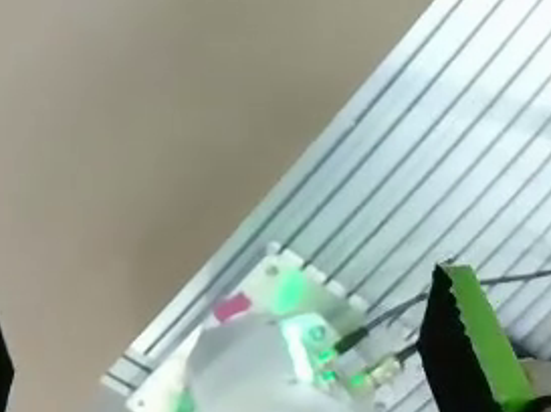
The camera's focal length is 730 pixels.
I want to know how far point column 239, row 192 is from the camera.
The depth is 50.6 cm.
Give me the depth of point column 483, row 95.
Around 65.1 cm.
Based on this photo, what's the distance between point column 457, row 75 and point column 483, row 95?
Around 3.4 cm, point to point.
